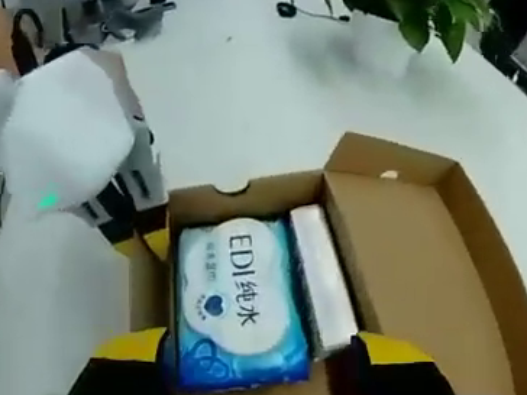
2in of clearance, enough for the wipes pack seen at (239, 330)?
no
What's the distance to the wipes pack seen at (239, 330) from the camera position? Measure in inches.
That's 7.7in.
